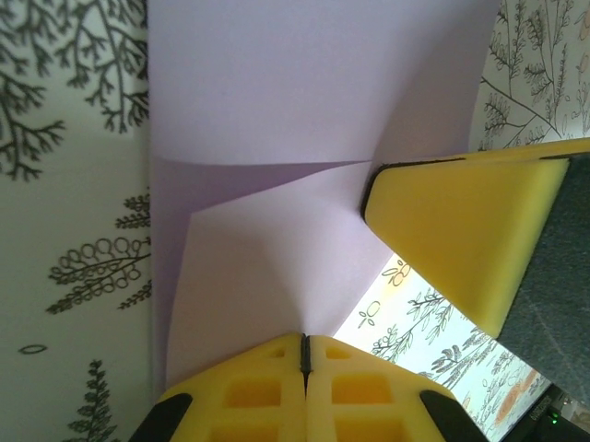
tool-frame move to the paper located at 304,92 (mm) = left 1 / up 64 / forward 6
